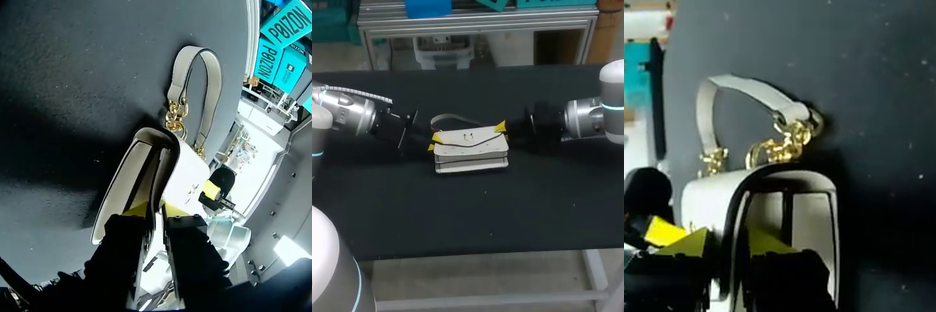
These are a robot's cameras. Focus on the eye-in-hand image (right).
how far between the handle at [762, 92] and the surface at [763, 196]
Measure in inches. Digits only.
2.8

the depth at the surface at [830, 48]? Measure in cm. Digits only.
11.7

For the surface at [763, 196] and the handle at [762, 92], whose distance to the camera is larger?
handle at [762, 92]

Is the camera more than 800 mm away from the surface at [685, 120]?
no

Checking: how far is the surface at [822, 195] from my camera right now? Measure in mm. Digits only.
117

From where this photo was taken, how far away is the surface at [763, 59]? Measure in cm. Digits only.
17.4

